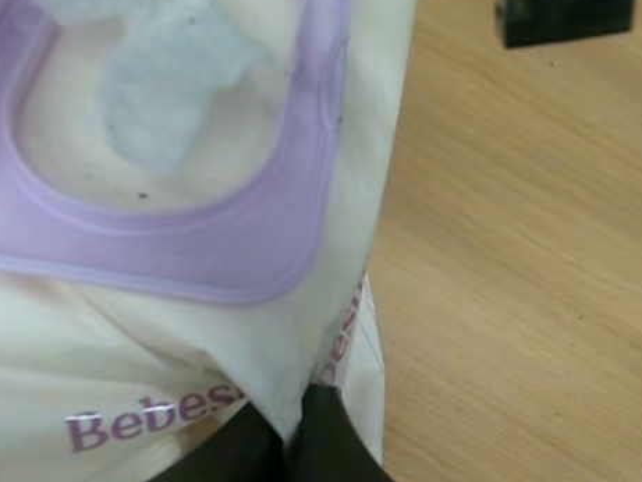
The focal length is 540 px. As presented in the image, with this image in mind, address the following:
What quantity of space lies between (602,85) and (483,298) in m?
0.16

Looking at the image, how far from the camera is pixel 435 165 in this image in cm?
22.7

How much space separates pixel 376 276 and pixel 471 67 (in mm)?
132

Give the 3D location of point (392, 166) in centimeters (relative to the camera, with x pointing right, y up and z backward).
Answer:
(2.9, 3.0, -22.0)

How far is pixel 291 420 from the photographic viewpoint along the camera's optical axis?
0.11 metres

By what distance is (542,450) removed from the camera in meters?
0.17

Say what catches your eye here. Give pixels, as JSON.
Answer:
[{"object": "white wipe", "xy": [158, 53]}, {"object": "pack", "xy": [240, 250]}]

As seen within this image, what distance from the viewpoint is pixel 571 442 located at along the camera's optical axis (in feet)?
0.58

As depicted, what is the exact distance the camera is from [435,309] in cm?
19.3

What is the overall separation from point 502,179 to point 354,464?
0.570 feet

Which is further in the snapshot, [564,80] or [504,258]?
[564,80]

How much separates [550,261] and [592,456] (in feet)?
0.25

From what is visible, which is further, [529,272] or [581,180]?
[581,180]

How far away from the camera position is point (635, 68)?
300 mm

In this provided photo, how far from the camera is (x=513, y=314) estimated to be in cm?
19.9

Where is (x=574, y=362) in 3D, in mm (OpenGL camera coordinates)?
(95, -45, -193)

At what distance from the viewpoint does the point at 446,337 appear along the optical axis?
188mm

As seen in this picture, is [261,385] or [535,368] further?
[535,368]
